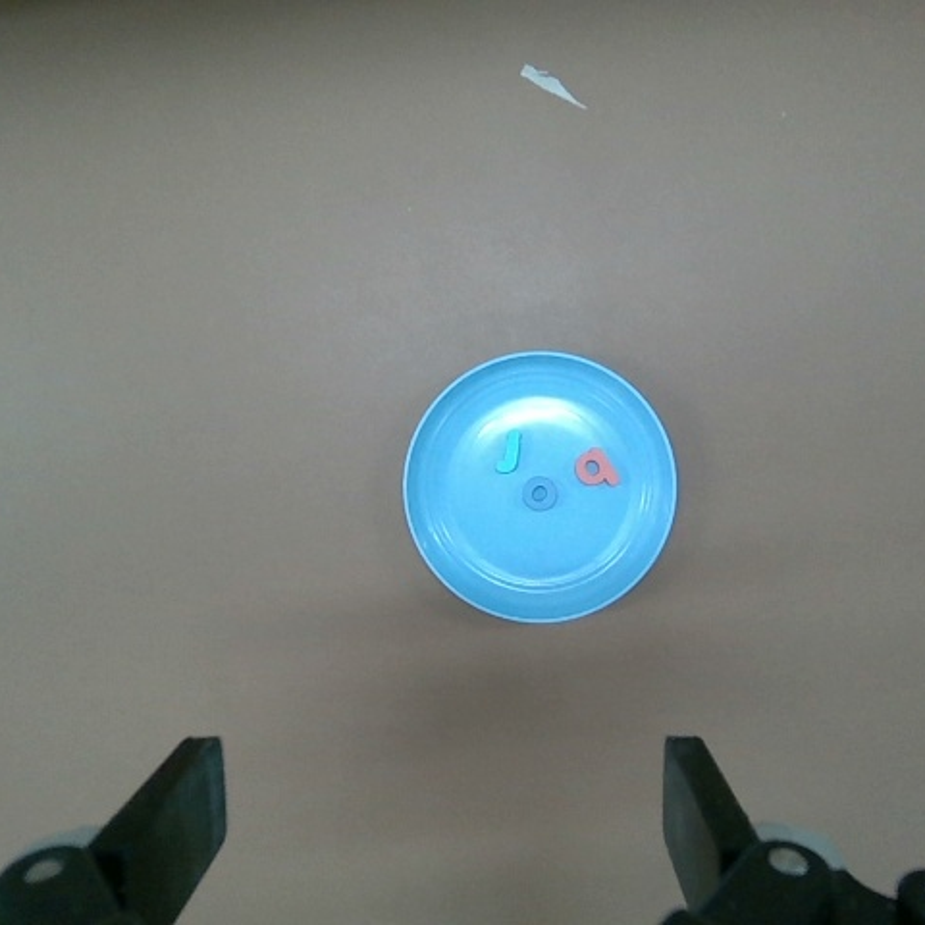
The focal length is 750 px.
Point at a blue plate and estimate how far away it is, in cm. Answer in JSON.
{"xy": [540, 463], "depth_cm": 55.5}
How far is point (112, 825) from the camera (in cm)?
11.6
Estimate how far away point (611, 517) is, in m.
0.55
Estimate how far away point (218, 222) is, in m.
0.55
